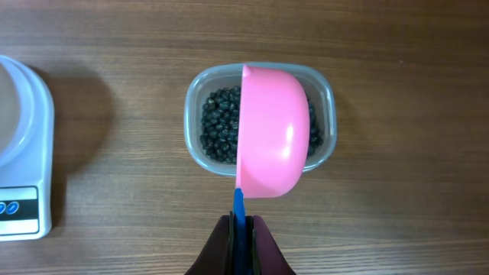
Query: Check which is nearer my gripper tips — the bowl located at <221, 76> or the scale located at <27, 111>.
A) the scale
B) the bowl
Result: B
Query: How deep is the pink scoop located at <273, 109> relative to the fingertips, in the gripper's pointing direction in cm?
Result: 3.1 cm
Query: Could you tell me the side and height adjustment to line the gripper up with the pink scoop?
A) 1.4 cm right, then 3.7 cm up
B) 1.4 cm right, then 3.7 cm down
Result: A
